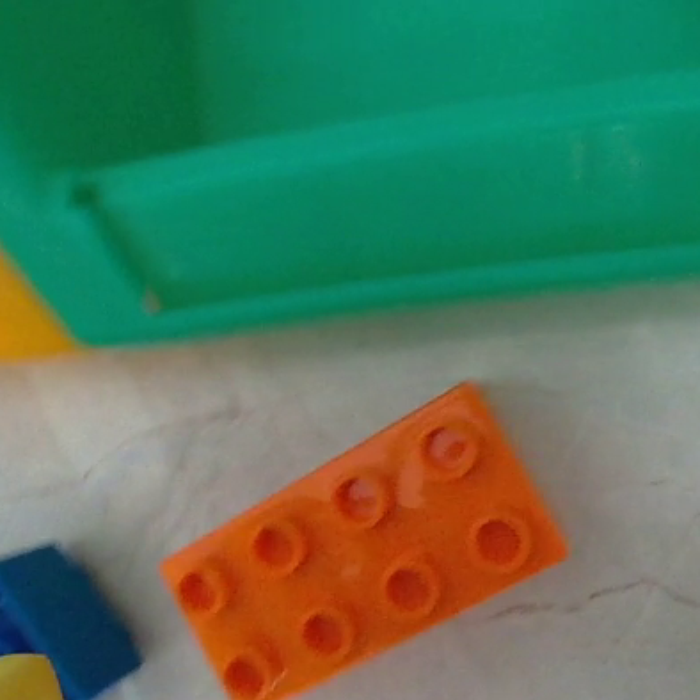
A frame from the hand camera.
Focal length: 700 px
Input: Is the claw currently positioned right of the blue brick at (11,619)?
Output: Yes
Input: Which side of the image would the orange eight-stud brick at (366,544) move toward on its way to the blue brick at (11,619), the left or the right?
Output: Left
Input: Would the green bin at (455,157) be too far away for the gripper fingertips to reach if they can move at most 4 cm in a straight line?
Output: Yes
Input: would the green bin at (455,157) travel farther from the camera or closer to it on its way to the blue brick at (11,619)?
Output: Farther
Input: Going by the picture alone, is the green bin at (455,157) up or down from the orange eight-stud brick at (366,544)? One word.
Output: Up
